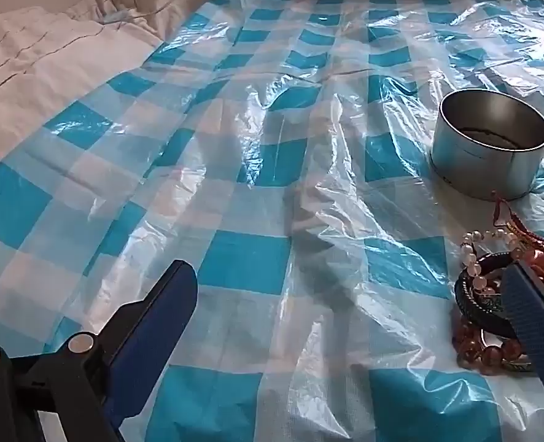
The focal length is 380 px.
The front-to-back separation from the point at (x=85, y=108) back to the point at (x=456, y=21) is 21.2 centimeters.
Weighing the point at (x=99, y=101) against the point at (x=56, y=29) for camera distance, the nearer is the point at (x=99, y=101).
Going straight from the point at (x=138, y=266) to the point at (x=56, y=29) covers 39.2 centimeters.
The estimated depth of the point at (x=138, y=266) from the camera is 24.2 centimeters.
